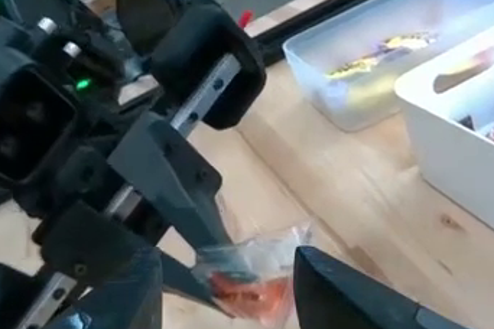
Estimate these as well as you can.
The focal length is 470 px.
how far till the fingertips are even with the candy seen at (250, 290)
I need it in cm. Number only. 2.4
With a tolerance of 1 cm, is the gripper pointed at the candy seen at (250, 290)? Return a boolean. False
